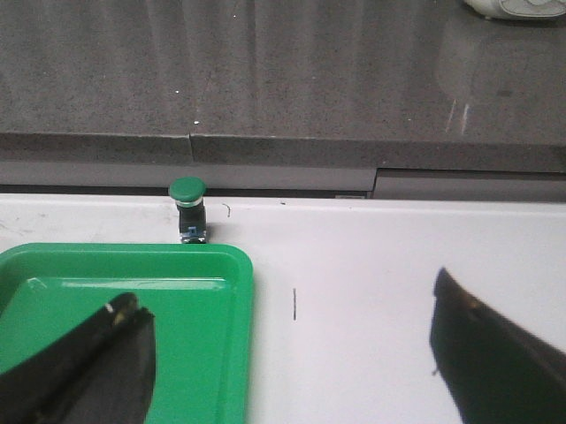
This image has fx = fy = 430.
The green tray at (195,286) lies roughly 13.8 inches from the fingertips.
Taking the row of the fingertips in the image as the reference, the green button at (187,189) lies above it.
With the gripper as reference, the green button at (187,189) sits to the left.
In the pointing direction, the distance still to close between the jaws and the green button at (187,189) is 13.1 inches.
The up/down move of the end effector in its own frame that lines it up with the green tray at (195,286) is 6.7 inches down.
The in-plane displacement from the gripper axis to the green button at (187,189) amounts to 4.0 inches left and 3.0 inches down.
